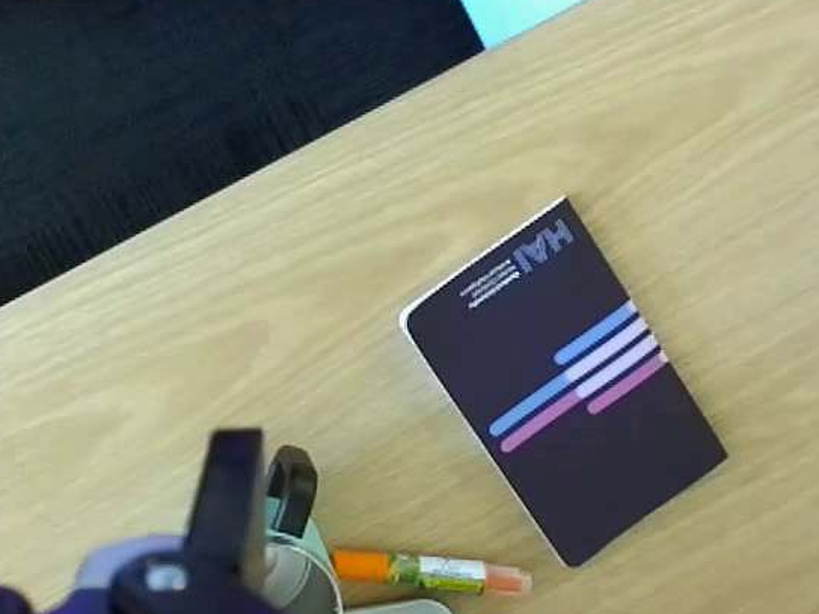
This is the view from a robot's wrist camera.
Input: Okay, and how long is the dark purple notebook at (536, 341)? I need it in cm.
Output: That's around 21 cm.
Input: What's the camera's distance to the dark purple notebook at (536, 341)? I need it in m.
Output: About 0.70 m.
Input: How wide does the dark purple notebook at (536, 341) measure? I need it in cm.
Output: Somewhere near 13 cm.
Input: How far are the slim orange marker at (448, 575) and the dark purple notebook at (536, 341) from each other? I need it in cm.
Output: It comes to 16 cm.
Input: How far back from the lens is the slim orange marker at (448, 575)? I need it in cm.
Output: That's 71 cm.
